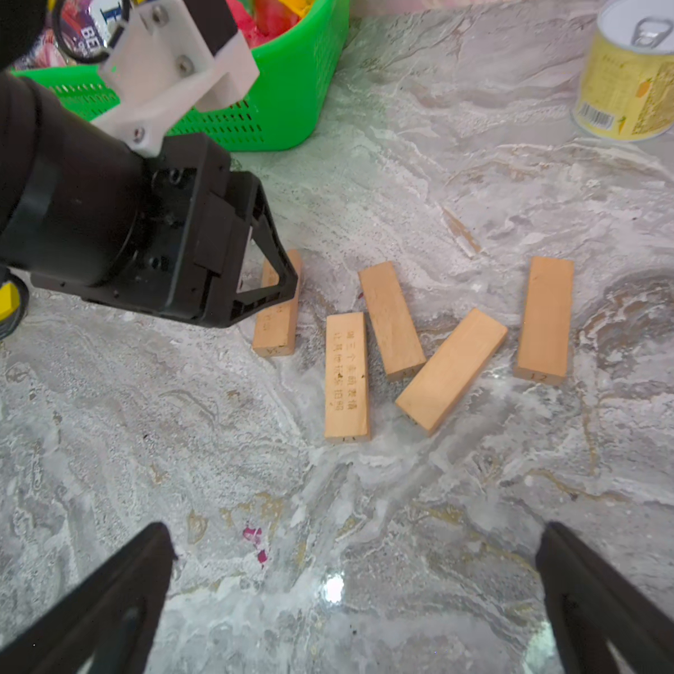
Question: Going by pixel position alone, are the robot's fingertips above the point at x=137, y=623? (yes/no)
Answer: yes

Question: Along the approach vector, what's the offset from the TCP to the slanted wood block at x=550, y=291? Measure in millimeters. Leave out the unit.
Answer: 152

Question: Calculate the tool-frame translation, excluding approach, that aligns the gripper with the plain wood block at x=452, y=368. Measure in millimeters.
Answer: right: 57 / down: 27

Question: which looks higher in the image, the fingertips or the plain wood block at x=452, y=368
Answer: the plain wood block at x=452, y=368

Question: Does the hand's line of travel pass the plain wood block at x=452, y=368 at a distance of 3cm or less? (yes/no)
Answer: no

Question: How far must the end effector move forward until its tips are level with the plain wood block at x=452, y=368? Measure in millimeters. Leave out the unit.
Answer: 123

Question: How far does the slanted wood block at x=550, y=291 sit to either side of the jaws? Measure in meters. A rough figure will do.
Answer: right: 0.12

